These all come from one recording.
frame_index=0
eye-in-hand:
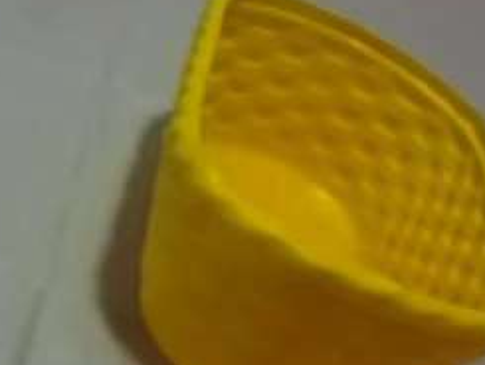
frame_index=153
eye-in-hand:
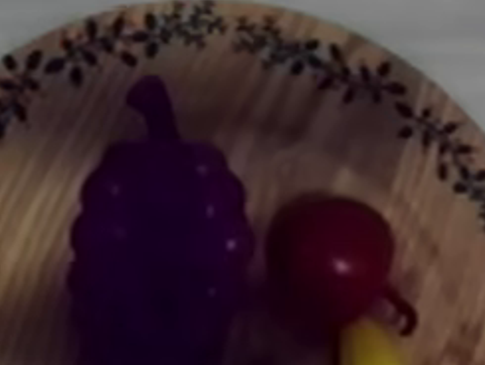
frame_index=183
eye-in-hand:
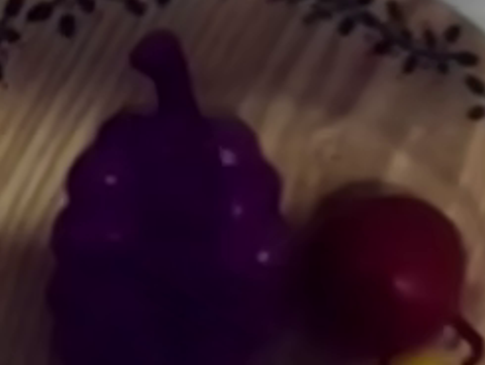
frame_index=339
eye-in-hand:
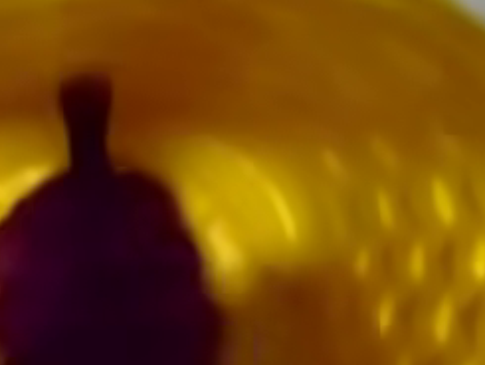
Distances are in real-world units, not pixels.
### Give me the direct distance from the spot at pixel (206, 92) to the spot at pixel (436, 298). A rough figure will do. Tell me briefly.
approx 8 cm

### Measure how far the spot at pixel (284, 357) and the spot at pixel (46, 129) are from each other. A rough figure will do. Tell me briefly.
About 10 cm, straight-line.

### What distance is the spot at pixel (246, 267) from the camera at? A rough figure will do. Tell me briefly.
24 cm, roughly.

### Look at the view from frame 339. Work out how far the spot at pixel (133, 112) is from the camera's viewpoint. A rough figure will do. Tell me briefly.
Somewhere near 22 cm.

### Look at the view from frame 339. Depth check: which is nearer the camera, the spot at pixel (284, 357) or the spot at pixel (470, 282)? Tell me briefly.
It looks like the spot at pixel (470, 282) is nearer.

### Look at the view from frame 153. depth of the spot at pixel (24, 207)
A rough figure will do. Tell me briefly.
I'd estimate 29 cm.

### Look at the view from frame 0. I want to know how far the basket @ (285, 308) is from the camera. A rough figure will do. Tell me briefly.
I'd estimate 28 cm.

